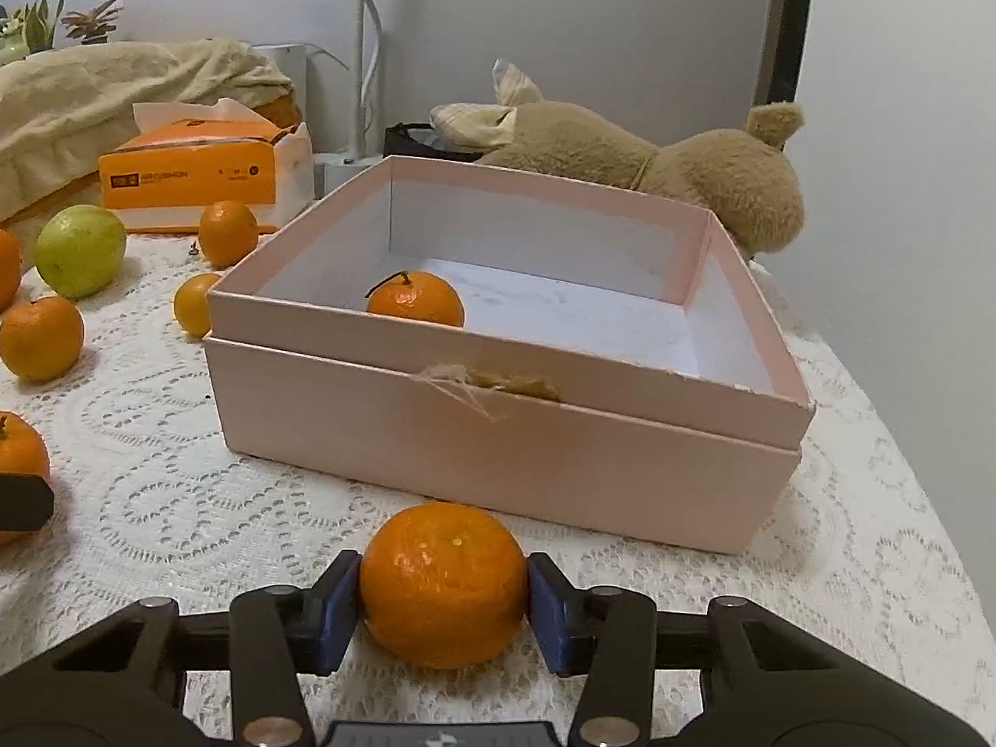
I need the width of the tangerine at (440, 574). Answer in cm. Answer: Roughly 3.6 centimetres.
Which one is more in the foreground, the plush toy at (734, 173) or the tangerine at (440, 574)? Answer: The tangerine.
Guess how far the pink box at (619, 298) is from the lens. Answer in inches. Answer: Roughly 12.8 inches.
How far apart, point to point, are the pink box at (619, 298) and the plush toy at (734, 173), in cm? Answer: Roughly 10.9 centimetres.
